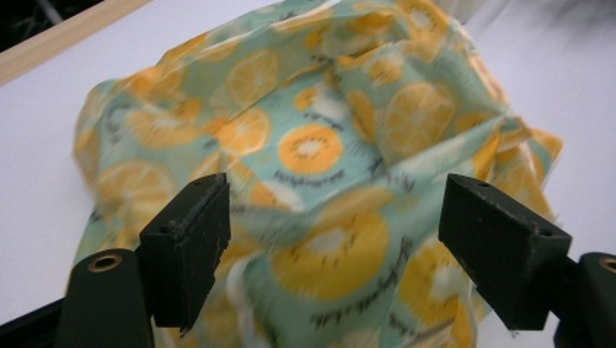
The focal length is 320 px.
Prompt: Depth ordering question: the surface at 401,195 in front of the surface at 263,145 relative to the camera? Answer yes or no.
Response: yes

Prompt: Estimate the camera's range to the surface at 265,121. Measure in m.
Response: about 0.250 metres

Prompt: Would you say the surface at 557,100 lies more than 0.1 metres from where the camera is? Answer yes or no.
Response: yes

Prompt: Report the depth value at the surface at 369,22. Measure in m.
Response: about 0.225 metres

